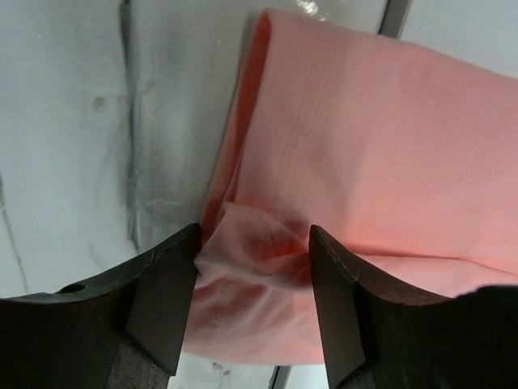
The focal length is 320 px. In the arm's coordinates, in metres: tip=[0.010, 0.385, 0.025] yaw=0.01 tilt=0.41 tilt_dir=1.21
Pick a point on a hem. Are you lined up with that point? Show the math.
Hem: at (259, 259)
Going straight down, the gripper lands at: (254, 232)
Error right in the image ~ 0.001 m
Error up in the image ~ -0.009 m
Image right, in the arm's axes = (cos(yaw), sin(yaw)) = (cos(0.01), sin(0.01)) = (1.000, 0.010)
Image up, in the arm's axes = (-sin(yaw), cos(yaw)) = (-0.010, 1.000)
Move = error right * image right + error up * image up = 0.001 * (1.000, 0.010) + (-0.009) * (-0.010, 1.000) = (0.001, -0.009) m
Goal = tip + move = (0.010, 0.385) + (0.001, -0.009) = (0.011, 0.376) m
Length of the move = sqrt(0.001**2 + (-0.009)**2) = 0.009 m
Lined up (within 0.02 m)? 0.009 < 0.02, so yes
